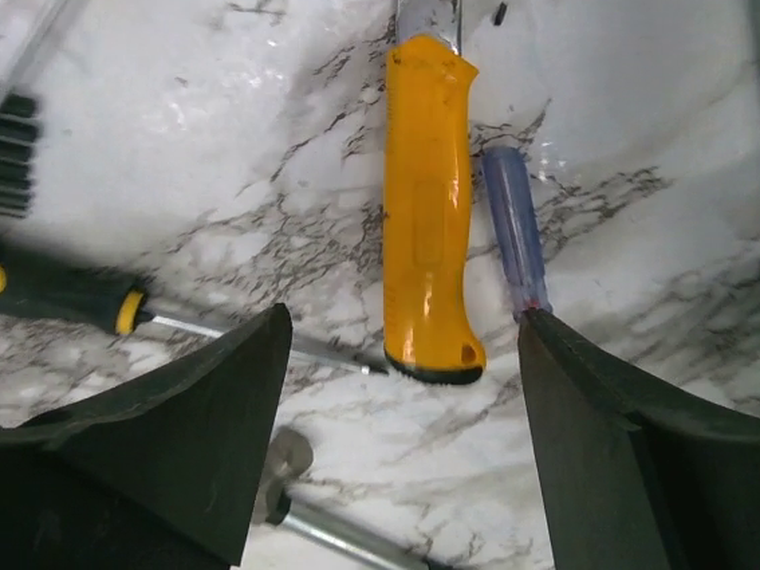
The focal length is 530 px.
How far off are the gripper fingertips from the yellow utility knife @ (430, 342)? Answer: 4.7 cm.
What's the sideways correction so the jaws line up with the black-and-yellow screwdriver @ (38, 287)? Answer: Left: 12.9 cm.
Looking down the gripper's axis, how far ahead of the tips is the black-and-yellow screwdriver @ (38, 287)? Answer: 2.5 cm.
